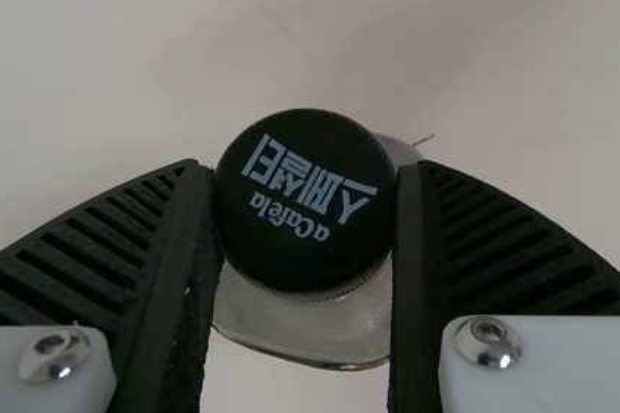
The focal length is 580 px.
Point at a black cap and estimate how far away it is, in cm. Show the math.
Location: (306, 180)
Edge pixels: (304, 109), (304, 293)
Size in pixels = 293 - 109 = 184 px
Physical size ≈ 3.8 cm
Distance = focal length × physical size / size in pixels = 580 × 3.8 / 184 = 12.0 cm
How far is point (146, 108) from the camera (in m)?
0.319
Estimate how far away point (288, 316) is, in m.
0.134
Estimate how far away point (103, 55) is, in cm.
33.1
